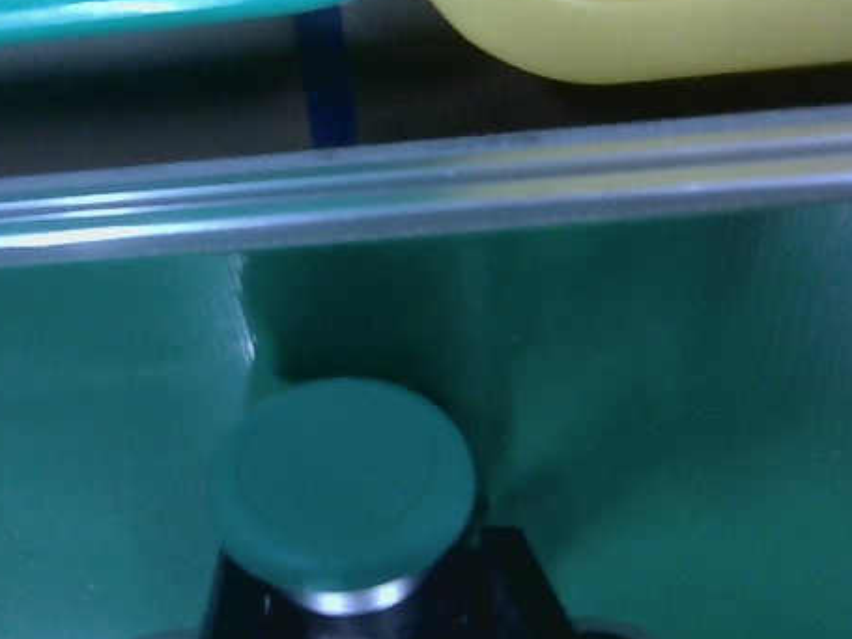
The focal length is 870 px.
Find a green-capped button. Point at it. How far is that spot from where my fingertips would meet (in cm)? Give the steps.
Where the fingertips would meet: pixel (370, 583), depth ≈ 16.0 cm
Green-capped button: pixel (342, 481), depth ≈ 12.7 cm
Ahead = object depth − fingertip depth = 12.7 − 16.0 = -3.3 cm
Right of the fingertips ≈ -0.6 cm
Down from the fingertips ≈ -2.7 cm
Total distance = √(ahead² + right² + down²) = √((-3.3)² + (-0.6)² + (-2.7)²) = 4.3 cm
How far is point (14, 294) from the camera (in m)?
0.142
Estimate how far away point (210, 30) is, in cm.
18.4
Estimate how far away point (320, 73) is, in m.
0.185
